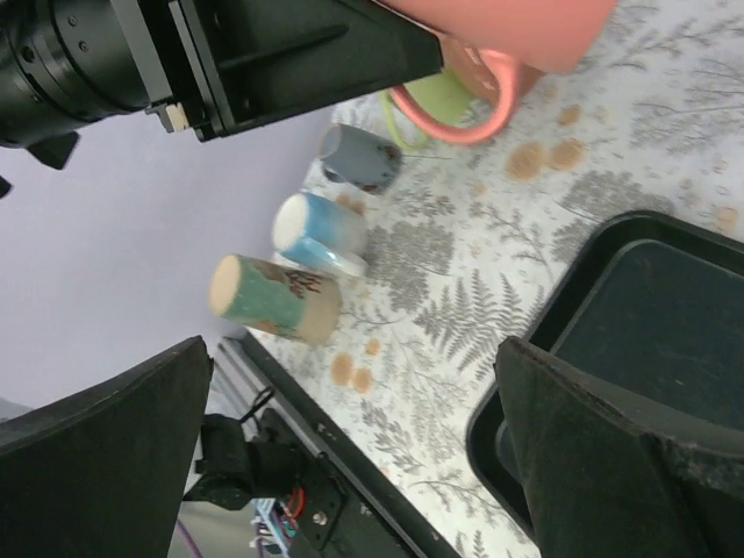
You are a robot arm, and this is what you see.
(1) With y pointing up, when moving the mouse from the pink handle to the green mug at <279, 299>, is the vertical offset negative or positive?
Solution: negative
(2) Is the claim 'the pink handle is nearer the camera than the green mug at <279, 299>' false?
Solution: no
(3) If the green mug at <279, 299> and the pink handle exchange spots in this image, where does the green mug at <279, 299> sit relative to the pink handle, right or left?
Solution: right
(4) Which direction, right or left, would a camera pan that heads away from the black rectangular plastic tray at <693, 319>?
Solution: left
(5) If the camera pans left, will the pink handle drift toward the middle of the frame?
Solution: no
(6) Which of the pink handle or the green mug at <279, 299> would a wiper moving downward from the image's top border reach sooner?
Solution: the pink handle
